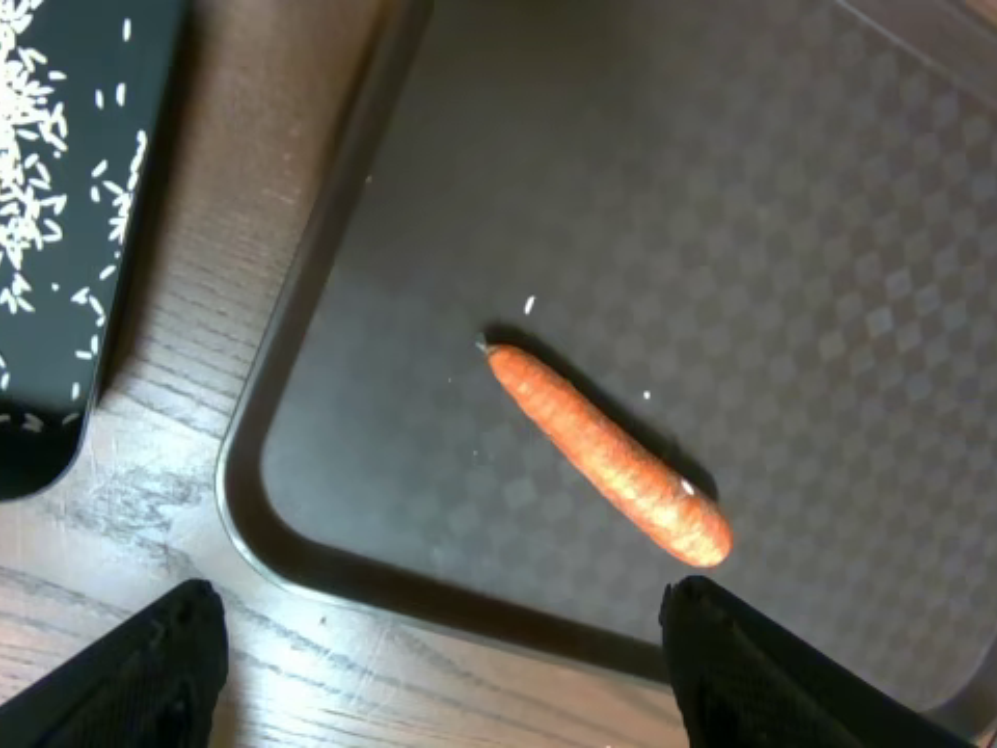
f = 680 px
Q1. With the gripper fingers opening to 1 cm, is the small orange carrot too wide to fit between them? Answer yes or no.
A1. Yes.

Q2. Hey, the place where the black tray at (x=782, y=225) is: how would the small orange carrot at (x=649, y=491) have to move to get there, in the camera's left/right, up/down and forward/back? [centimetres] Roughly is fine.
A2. Right by 6 cm, up by 11 cm and forward by 1 cm.

